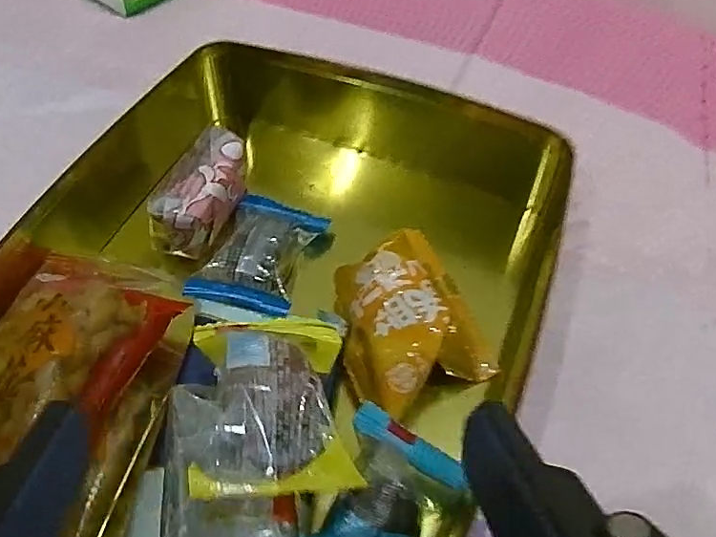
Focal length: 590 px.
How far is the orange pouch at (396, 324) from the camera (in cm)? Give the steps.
Real size ≈ 4.6 cm
Endpoints: (364, 256), (425, 384)
Apparent size = √((425 − 364)² + (384 − 256)²) = 142 px
Distance = focal length × real size ÷ apparent size = 590 × 4.6 ÷ 142 = 19.1 cm
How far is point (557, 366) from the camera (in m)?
0.20
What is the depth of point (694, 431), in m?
0.18
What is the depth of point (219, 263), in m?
0.22
